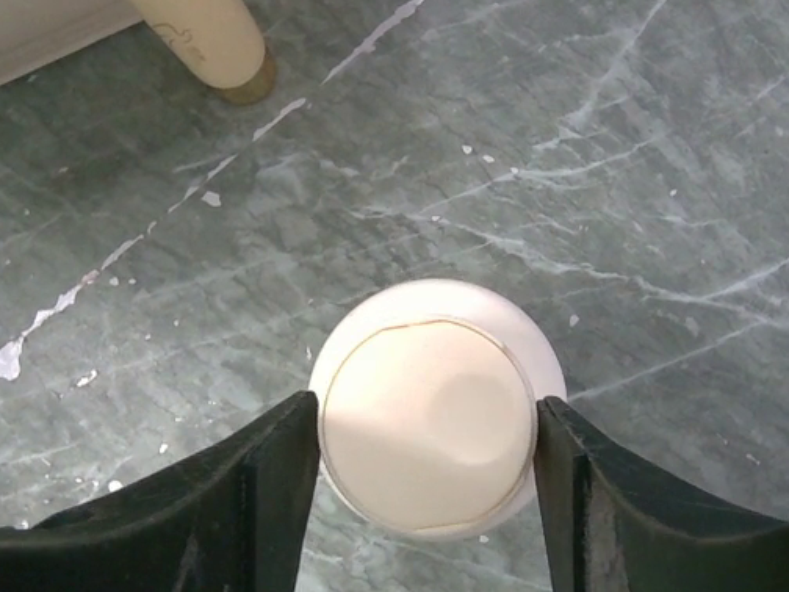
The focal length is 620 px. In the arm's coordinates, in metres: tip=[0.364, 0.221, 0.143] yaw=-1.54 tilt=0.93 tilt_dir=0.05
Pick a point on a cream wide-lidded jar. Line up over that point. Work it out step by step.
Cream wide-lidded jar: at (429, 381)
Spot straight below the gripper: (437, 400)
Offset right in the image: about -0.001 m
Offset up in the image: about 0.005 m
Image right, in the arm's axes = (cos(yaw), sin(yaw)) = (cos(-1.54), sin(-1.54)) = (0.031, -1.000)
Image up, in the arm's axes = (-sin(yaw), cos(yaw)) = (1.000, 0.031)
Move = offset right * image right + offset up * image up = -0.001 * (0.031, -1.000) + 0.005 * (1.000, 0.031) = (0.005, 0.001) m
New position = tip + move = (0.364, 0.221) + (0.005, 0.001) = (0.369, 0.222) m
Distance to move = sqrt(0.005^2 + 0.001^2) = 0.005 m
Already lined up (within 0.02 m)? 0.005 < 0.02, so yes
